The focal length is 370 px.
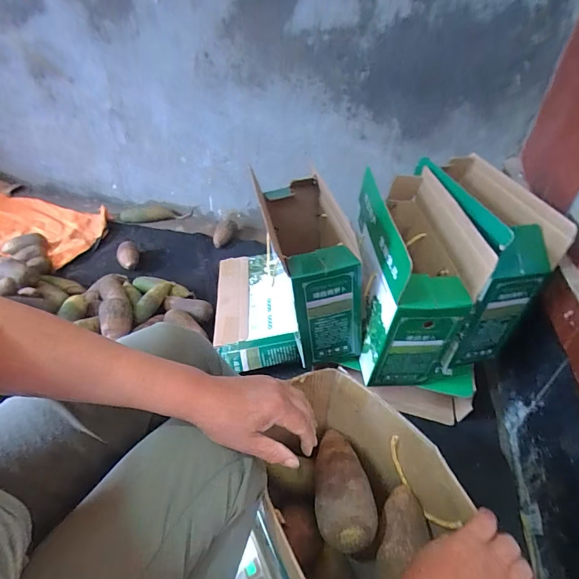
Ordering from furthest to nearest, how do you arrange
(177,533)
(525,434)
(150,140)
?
(150,140) > (525,434) > (177,533)

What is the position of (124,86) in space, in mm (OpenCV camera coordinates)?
(-505, -625, 1131)

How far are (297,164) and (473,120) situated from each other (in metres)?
0.553

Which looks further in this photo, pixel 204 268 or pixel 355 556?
pixel 204 268

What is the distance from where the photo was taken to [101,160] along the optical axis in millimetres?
1346

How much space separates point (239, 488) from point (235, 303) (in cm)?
72.1

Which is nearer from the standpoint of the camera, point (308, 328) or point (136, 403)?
point (136, 403)

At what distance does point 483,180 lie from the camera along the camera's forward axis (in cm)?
80.0

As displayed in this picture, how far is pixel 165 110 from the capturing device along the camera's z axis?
45.74 inches

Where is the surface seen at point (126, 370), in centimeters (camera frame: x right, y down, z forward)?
(-14.9, 7.4, 33.7)

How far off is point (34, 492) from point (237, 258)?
841mm

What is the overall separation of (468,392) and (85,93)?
1.391 m

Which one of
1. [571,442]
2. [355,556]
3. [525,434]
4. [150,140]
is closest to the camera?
[355,556]

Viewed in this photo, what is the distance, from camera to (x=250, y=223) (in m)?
1.401

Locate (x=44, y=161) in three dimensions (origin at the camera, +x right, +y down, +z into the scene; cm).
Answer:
(-91.2, -47.5, 137.2)

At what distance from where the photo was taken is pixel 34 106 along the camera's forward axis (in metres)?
1.227

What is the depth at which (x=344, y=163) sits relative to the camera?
1268 mm

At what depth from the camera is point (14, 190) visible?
1.481 m

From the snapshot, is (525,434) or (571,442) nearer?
(571,442)

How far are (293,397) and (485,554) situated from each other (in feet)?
0.726

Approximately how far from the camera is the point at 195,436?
0.367 meters

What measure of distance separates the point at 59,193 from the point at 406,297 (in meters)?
1.423

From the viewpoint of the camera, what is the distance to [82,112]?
122.6 centimetres
